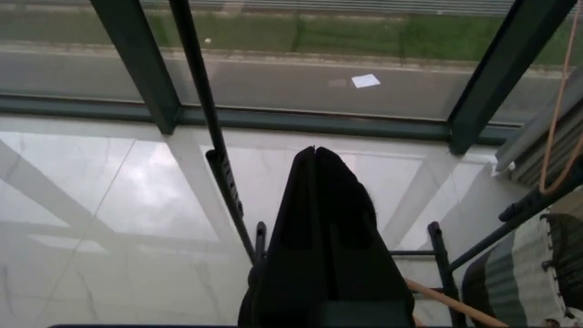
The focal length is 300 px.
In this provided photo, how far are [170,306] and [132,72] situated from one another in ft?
3.095

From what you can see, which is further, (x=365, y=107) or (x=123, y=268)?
(x=365, y=107)

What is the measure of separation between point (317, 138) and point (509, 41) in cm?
85.7

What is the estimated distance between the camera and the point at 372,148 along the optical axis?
58.08 inches

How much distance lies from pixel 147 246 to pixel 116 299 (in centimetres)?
20.5

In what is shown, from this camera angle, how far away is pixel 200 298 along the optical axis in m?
1.074

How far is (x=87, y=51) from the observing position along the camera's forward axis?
1338mm

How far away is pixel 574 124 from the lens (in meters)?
1.091

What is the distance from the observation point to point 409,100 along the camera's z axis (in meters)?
1.432

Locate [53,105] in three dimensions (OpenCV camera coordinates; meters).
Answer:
(-1.235, -0.309, 1.557)

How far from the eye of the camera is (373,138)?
1510 millimetres

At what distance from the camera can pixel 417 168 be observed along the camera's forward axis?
140.8 centimetres

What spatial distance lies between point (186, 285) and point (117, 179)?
604mm

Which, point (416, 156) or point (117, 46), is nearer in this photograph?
point (117, 46)

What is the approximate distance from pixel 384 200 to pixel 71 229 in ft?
4.331

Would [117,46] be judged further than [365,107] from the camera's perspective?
No

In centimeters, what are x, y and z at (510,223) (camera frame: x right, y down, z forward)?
(58.1, 15.6, 76.9)

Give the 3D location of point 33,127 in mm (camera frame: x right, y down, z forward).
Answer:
(-1315, -190, 1527)

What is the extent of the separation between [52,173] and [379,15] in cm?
157.6

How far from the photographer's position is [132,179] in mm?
1355

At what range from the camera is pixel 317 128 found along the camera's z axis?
1.505m
